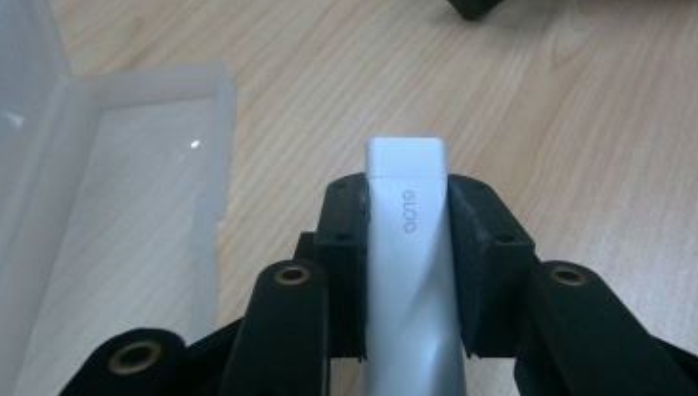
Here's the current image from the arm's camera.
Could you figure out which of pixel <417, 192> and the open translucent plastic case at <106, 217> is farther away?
open translucent plastic case at <106, 217>
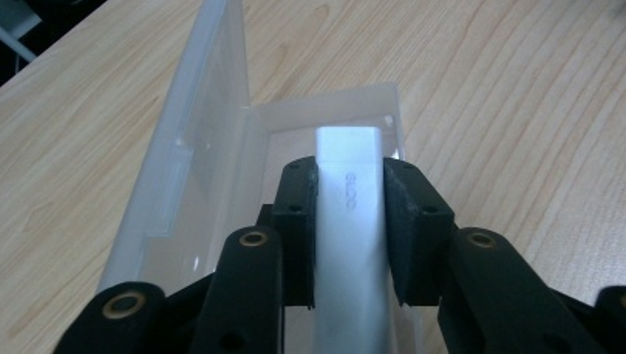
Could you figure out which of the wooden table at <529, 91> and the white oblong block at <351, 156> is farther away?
wooden table
